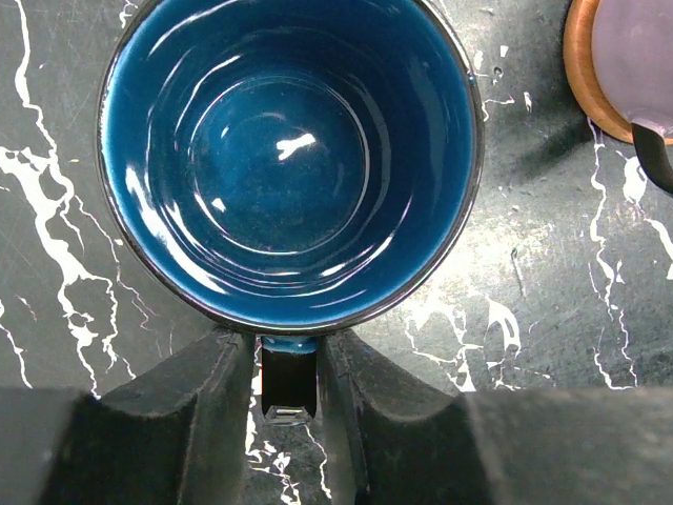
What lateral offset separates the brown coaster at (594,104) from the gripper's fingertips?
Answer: 13.2 cm right
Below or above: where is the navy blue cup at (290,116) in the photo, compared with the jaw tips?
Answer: above
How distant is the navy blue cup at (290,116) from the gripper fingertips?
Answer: roughly 6.7 cm
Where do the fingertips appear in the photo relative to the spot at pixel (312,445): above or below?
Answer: above
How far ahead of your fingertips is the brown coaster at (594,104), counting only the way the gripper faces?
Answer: roughly 9.1 cm
